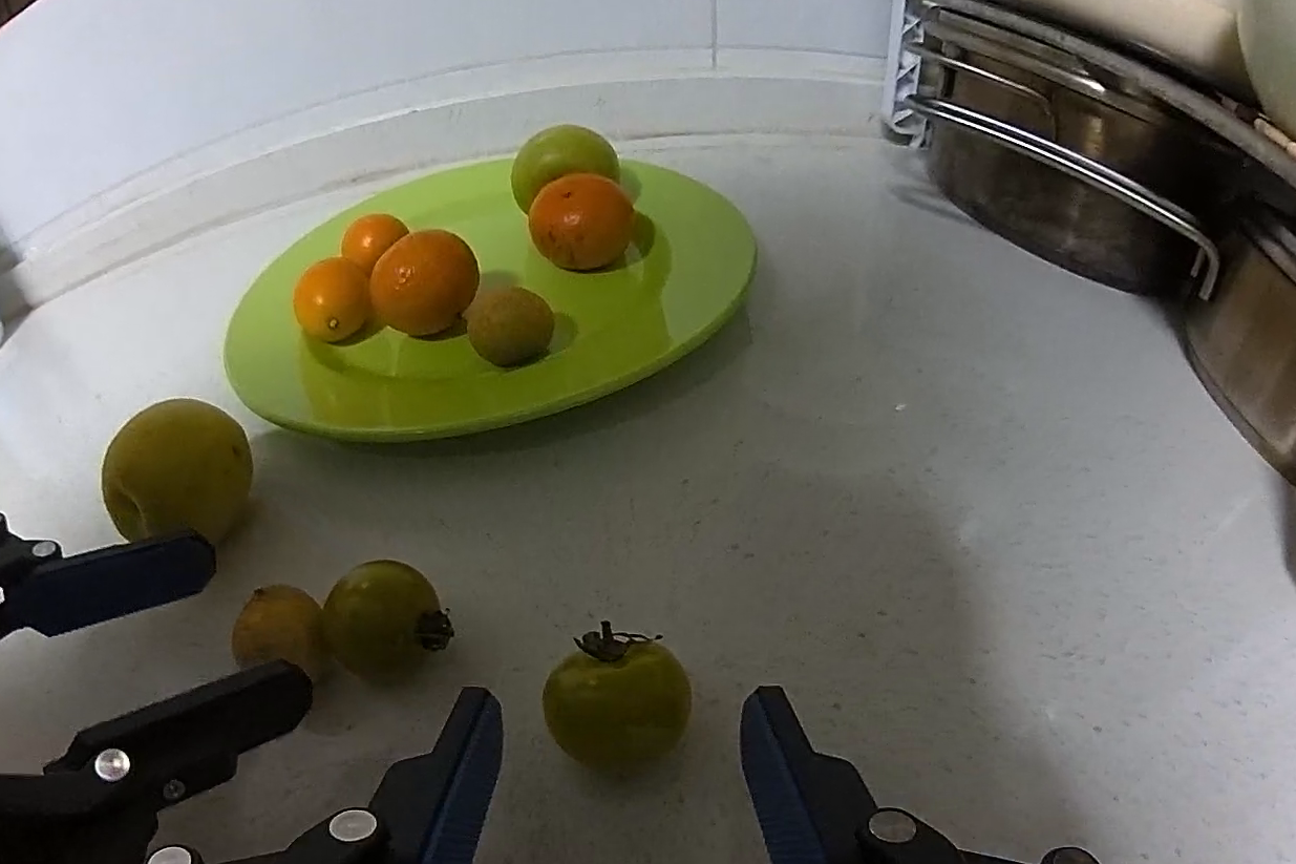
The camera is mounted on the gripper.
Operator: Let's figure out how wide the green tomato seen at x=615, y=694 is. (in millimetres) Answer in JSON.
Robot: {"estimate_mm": 28}
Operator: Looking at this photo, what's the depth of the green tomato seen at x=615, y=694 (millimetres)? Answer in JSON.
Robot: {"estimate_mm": 120}
